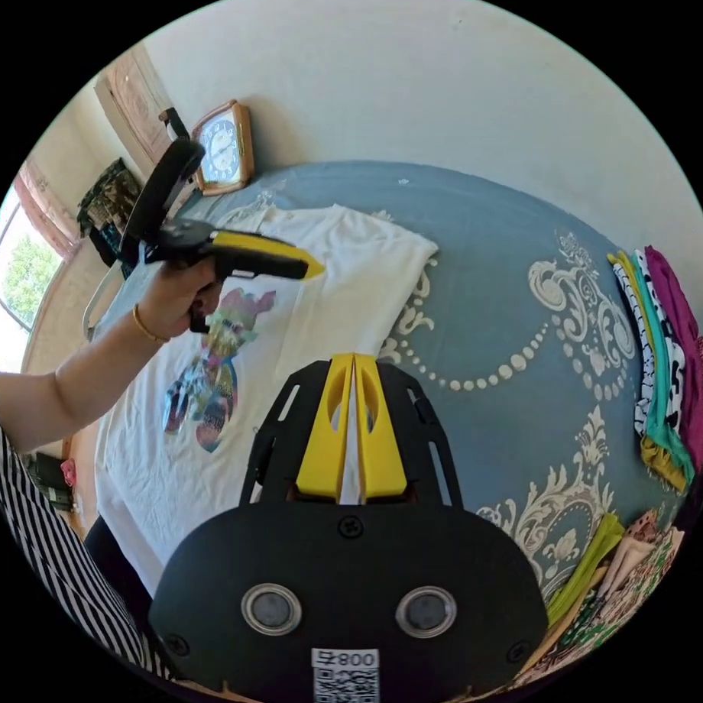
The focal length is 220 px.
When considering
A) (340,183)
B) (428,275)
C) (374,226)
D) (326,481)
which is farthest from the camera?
(340,183)

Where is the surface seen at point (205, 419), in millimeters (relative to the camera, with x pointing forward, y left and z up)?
(246, 200, -90)

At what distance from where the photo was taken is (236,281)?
0.35m

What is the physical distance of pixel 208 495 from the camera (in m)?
0.20

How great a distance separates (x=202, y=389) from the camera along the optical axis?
10.56 inches

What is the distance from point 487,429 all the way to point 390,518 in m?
0.19

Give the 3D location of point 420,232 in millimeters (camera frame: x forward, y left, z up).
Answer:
(318, -114, 197)

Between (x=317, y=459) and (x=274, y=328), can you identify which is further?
(x=274, y=328)

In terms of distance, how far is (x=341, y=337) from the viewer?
0.26 metres

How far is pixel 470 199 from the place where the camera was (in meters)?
0.34

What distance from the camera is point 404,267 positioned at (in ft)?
0.93

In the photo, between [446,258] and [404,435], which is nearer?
[404,435]

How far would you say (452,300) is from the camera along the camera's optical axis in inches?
10.07

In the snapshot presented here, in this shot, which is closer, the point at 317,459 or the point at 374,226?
the point at 317,459

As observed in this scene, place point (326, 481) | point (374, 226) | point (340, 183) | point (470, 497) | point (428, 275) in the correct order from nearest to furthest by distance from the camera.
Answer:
1. point (326, 481)
2. point (470, 497)
3. point (428, 275)
4. point (374, 226)
5. point (340, 183)

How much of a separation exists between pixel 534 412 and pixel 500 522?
0.12 m

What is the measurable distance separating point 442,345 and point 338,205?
342 millimetres

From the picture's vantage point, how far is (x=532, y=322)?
222 mm

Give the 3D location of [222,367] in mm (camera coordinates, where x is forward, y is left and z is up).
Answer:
(276, 185, -22)

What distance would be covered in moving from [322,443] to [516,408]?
221mm

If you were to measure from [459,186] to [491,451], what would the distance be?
0.52 meters

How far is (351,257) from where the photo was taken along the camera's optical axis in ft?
1.02

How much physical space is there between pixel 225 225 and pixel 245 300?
368mm
